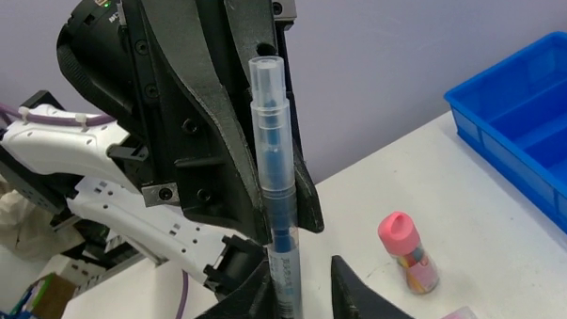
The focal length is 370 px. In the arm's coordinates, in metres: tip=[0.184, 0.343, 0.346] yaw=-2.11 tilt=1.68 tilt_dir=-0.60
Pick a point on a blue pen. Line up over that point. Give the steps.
Blue pen: pixel (270, 110)
Where the gripper would land: (304, 255)
Error right in the image ≈ 0.025 m (as if seen from straight overhead; perspective puts the point's pixel left of the landing spot)
Error up in the image ≈ -0.009 m (as if seen from straight overhead; perspective puts the point's pixel above the landing spot)
Image right, in the arm's axes = (cos(yaw), sin(yaw)) = (cos(-2.11), sin(-2.11)) = (-0.513, -0.858)
Image up, in the arm's axes = (-sin(yaw), cos(yaw)) = (0.858, -0.513)
Move = error right × image right + error up × image up = 0.025 × (-0.513, -0.858) + (-0.009) × (0.858, -0.513) = (-0.021, -0.017) m
Goal = tip + move = (0.184, 0.343) + (-0.021, -0.017) = (0.163, 0.326) m
Length of the move = √((-0.021)² + (-0.017)²) = 0.027 m
Lined up before moving (within 0.02 m)? 0.027 ≥ 0.02, so no
